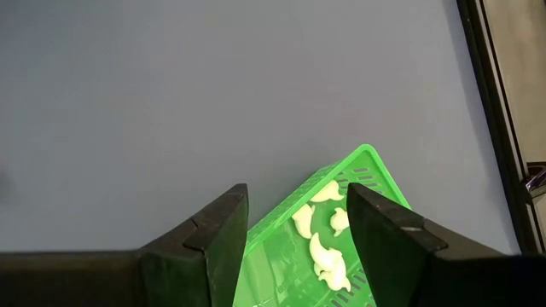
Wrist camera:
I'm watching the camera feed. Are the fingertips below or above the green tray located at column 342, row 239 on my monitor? above
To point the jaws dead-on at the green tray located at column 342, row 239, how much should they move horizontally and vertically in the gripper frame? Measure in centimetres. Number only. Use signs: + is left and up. -5.2, -9.6
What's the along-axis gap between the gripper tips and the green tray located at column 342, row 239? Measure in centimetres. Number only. 10.0
